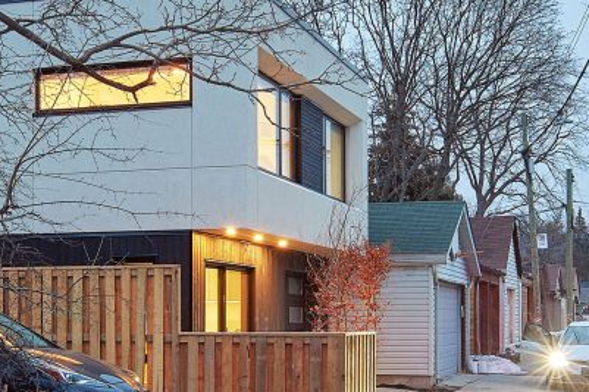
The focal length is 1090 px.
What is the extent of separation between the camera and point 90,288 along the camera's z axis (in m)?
14.7

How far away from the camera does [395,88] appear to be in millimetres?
42570

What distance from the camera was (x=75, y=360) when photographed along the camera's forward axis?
10462 millimetres

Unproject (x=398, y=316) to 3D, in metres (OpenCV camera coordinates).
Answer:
(2.26, 2.61, 23.89)

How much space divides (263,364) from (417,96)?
1167 inches

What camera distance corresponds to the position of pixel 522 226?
58.1 metres

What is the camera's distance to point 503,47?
42159 millimetres

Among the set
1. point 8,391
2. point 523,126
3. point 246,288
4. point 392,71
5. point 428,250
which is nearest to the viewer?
point 8,391

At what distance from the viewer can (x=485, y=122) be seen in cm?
4310

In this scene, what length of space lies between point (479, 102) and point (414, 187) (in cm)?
419

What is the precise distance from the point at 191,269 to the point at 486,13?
28.9 m

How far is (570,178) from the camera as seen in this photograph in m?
43.8

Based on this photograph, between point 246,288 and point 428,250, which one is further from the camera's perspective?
point 428,250

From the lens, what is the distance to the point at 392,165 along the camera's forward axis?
42.9 m

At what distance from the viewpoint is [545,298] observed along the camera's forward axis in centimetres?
5647

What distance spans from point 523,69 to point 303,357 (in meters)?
30.3

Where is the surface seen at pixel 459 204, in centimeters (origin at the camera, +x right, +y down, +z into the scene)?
(392, 21, 2627)

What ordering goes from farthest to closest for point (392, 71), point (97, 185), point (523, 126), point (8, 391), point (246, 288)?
point (392, 71) > point (523, 126) > point (246, 288) > point (97, 185) > point (8, 391)

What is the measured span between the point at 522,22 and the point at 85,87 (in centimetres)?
2911

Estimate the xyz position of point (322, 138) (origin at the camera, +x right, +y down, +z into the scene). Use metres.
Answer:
(0.54, -1.11, 21.16)

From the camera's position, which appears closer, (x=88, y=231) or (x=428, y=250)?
(x=88, y=231)

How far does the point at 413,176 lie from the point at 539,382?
17.7m

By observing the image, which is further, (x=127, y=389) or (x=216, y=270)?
(x=216, y=270)
